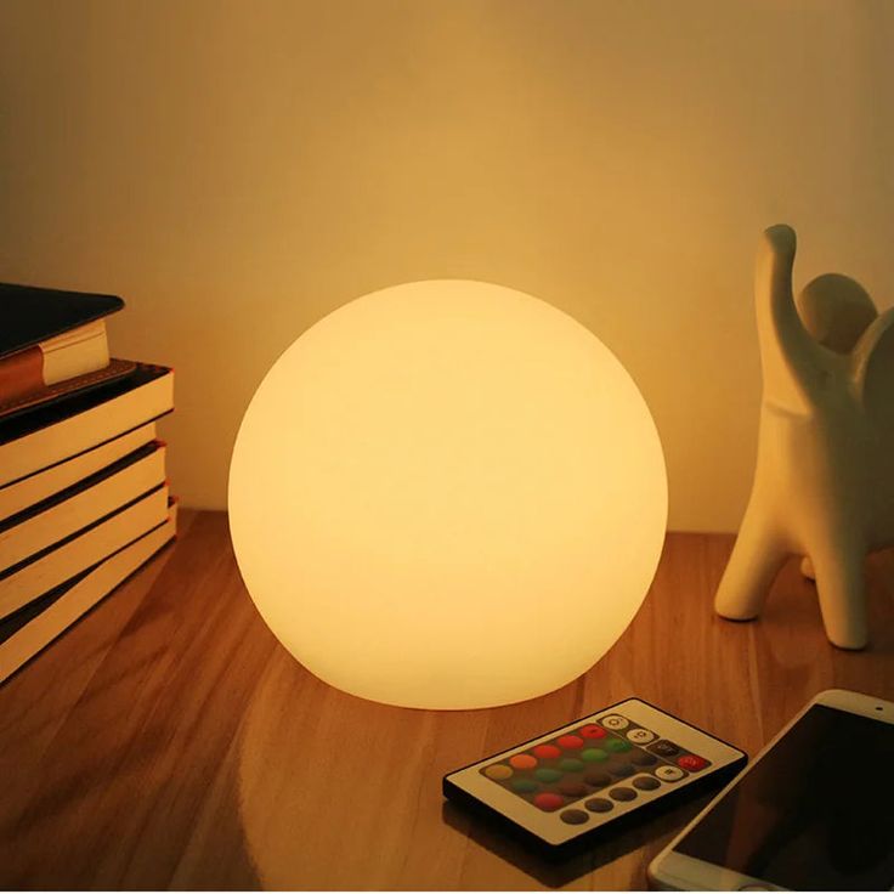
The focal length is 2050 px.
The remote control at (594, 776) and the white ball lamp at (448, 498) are 3.7 inches apart.
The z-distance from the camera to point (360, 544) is 24.7 inches.
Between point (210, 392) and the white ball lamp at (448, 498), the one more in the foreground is the white ball lamp at (448, 498).
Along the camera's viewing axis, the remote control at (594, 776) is 24.3 inches out.
